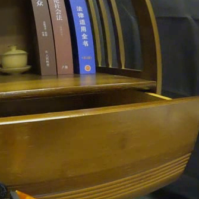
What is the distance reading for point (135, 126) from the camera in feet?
0.610

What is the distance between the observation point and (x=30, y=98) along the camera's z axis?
0.234 metres

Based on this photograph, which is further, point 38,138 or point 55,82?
point 55,82

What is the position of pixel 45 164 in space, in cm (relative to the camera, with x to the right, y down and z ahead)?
(-4.0, 5.9, 14.3)

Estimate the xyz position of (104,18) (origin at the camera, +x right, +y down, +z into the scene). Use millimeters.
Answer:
(33, -205, 417)

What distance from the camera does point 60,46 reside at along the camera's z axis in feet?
1.364

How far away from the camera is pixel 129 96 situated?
0.322 metres

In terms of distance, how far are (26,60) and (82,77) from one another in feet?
0.622

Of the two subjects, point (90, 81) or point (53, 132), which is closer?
point (53, 132)

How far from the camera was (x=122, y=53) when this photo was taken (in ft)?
1.307

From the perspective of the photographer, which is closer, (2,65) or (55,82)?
(55,82)

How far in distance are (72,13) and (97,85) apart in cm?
23.0

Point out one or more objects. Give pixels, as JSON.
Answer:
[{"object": "wooden countertop", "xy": [24, 84]}]

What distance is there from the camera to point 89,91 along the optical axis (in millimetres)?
270

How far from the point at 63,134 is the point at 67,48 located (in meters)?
0.320

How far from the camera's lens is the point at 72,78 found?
0.354 m

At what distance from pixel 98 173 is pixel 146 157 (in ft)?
0.204

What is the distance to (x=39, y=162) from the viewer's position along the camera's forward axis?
0.140 meters
